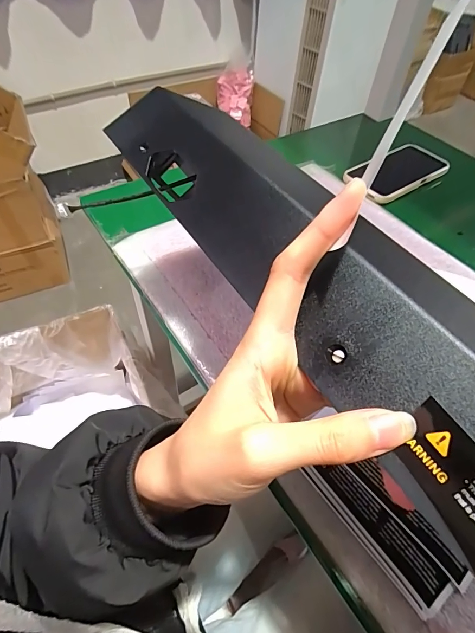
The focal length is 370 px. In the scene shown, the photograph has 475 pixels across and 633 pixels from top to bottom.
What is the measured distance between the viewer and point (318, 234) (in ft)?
0.461

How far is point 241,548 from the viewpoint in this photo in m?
0.474

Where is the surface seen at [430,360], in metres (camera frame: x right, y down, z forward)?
(0.072, 0.017, 0.137)

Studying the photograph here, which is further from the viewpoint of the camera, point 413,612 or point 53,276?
point 53,276

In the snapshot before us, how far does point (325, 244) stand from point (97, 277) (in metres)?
1.403

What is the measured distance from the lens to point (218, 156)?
0.705ft

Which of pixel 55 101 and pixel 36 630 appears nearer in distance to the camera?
pixel 36 630

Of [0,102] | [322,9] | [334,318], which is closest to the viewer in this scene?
[334,318]

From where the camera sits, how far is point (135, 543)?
0.647 ft

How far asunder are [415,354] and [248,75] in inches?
79.26

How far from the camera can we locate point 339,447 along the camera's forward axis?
12.5 cm

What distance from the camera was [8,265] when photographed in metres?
1.241

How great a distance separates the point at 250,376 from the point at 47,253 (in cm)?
133.1

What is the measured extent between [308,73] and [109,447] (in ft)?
6.084

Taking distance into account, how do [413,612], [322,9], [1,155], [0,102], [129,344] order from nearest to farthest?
[413,612]
[129,344]
[1,155]
[0,102]
[322,9]

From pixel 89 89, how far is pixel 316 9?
935mm

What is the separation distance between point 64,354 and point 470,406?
897mm

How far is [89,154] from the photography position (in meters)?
1.631

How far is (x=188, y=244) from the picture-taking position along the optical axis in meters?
0.427

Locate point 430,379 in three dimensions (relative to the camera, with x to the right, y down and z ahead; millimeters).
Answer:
(72, 23, 136)

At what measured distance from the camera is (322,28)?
4.692 feet

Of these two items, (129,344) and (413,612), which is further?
(129,344)

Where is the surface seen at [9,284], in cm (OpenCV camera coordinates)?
(-81.0, -11.5, 130.0)
